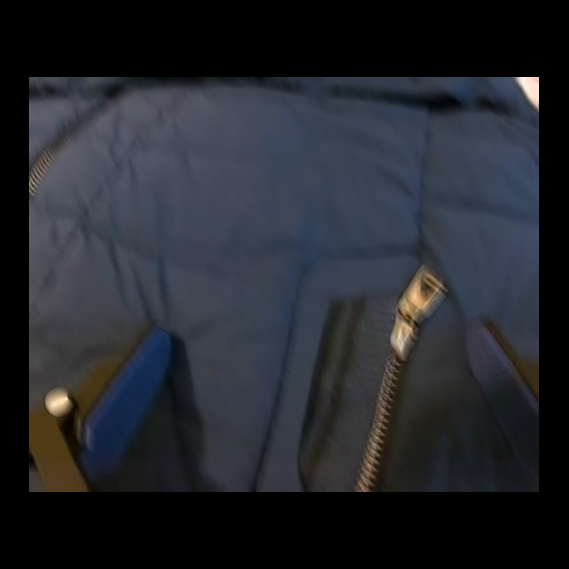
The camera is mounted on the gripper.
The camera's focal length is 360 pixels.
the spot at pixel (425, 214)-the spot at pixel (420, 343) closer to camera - The spot at pixel (420, 343).
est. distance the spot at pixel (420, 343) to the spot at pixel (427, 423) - 0.026 meters.
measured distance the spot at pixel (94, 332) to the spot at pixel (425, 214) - 0.127 meters.
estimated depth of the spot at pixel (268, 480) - 0.089 meters.
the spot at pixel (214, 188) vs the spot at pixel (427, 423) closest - The spot at pixel (427, 423).
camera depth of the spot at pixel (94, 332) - 0.109 meters.
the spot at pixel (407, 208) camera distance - 0.127 meters.
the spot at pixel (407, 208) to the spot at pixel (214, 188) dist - 0.075 meters.
